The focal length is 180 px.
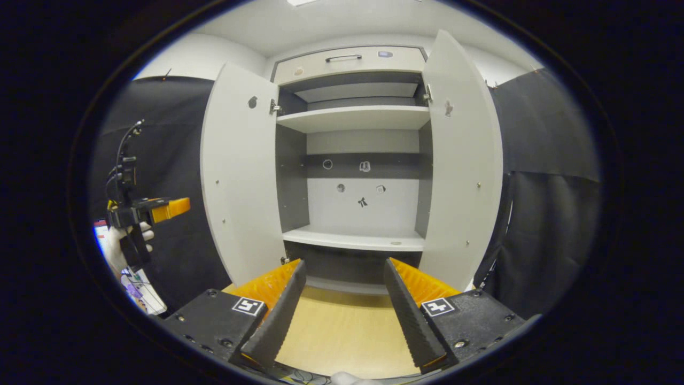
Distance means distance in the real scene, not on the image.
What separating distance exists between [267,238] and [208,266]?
954mm

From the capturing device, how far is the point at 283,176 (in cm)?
57.6

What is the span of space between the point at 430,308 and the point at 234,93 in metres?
0.48

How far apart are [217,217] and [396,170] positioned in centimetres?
67.6

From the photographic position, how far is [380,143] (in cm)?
69.6

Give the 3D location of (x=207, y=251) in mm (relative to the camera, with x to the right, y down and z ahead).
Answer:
(-951, 430, 860)

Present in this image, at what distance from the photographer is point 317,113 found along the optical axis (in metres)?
0.43

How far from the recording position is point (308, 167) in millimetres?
789

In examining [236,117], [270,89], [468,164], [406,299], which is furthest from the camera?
[270,89]

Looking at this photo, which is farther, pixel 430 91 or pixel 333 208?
pixel 333 208

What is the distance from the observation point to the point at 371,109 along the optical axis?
1.282 ft

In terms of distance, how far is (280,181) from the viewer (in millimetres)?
558

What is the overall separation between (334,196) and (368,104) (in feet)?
1.66

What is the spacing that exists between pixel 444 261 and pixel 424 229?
28.5 centimetres

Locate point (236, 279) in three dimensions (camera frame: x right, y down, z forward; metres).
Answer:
(-0.265, 0.232, 0.315)

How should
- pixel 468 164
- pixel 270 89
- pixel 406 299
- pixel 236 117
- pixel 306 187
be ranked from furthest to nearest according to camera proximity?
pixel 306 187 > pixel 270 89 > pixel 236 117 > pixel 468 164 > pixel 406 299

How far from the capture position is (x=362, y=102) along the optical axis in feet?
2.12

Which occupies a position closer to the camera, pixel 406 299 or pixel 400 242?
pixel 406 299

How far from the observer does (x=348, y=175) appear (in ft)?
2.52

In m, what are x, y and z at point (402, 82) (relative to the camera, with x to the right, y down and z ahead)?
(0.197, -0.439, 0.433)

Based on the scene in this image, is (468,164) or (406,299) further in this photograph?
(468,164)

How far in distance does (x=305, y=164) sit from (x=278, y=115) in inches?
12.69

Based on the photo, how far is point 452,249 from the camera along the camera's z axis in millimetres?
246
